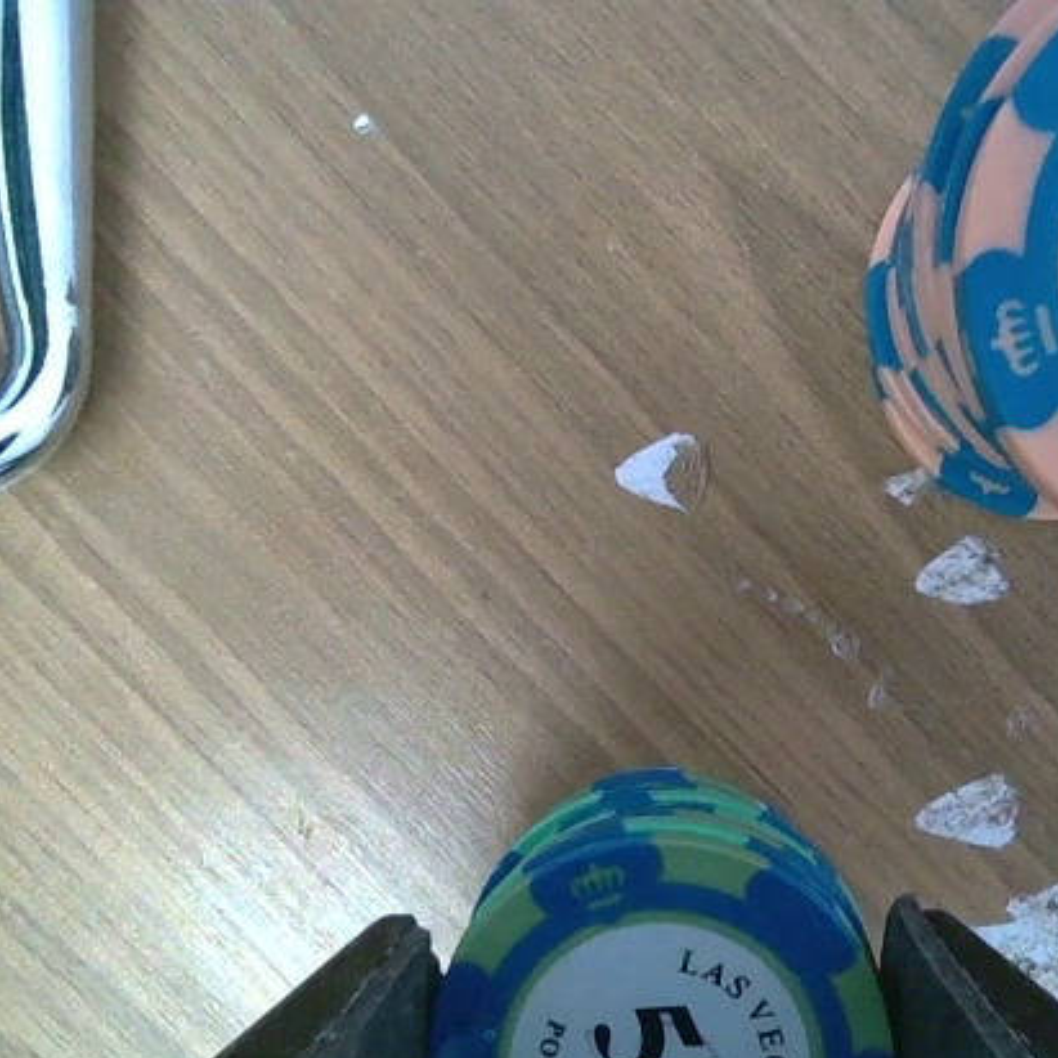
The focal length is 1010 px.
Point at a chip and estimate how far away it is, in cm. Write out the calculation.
Position in the image: (660, 1043)
Edges: (433, 1025), (886, 1025)
Size in the image = 886 - 433 = 453 px
Physical size ≈ 3.8 cm
Depth = focal length × physical size / size in the image = 1010 × 3.8 / 453 = 8.5 cm
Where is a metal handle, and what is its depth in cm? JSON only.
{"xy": [29, 50], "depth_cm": 10.2}
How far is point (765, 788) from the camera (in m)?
0.115
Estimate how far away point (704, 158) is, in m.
0.110
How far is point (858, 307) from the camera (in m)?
0.111
